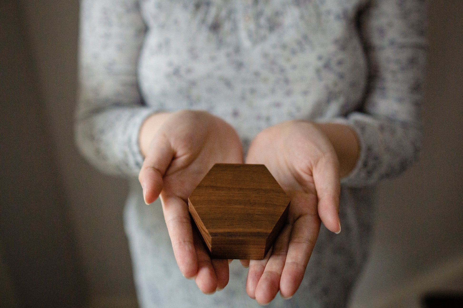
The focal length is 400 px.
* **viewer distance to the wooden hexagon box at [239, 211]:** 299 millimeters
* **sensor-to-spot at pixel [382, 40] distance:** 423 millimeters
* **the spot at pixel [295, 101] depth:** 417 millimeters
